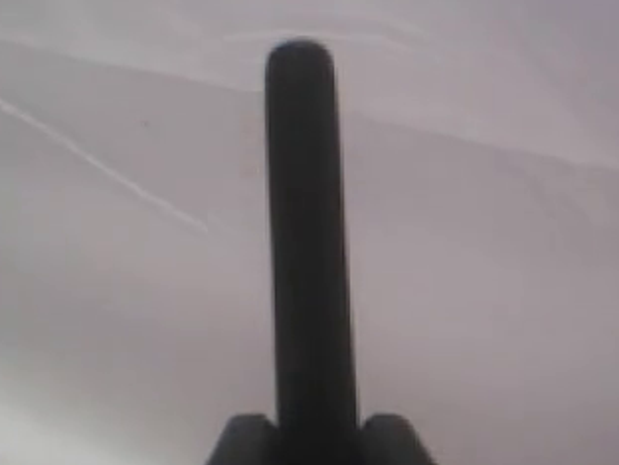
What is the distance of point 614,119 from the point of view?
43.2cm

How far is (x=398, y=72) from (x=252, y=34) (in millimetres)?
68

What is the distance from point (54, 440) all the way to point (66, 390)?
0.032 m

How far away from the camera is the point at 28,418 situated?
528 mm

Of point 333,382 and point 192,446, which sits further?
point 192,446

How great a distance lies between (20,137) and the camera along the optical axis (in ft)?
1.555

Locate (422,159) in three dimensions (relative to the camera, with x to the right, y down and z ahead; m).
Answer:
(0.052, -0.034, 0.450)

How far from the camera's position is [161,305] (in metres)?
0.495

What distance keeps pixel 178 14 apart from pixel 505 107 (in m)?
0.153

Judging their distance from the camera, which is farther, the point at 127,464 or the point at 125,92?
the point at 127,464

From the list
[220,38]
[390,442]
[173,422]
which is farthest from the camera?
[173,422]

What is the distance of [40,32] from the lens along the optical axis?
1.492ft

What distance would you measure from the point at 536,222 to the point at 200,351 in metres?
0.181

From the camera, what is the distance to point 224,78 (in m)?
0.450

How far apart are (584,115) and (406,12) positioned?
91mm

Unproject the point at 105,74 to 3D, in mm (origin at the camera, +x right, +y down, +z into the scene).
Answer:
(-96, -74, 457)

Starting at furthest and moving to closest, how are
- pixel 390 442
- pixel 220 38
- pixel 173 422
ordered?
pixel 173 422 → pixel 220 38 → pixel 390 442

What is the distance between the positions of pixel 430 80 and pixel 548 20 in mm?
56

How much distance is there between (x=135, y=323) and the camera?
1.639 ft

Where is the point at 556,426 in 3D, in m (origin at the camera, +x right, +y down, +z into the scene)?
(0.123, 0.096, 0.487)

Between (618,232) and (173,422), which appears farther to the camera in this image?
(173,422)

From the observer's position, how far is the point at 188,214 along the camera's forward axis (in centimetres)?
47.6

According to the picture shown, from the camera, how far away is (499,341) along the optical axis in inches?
18.74
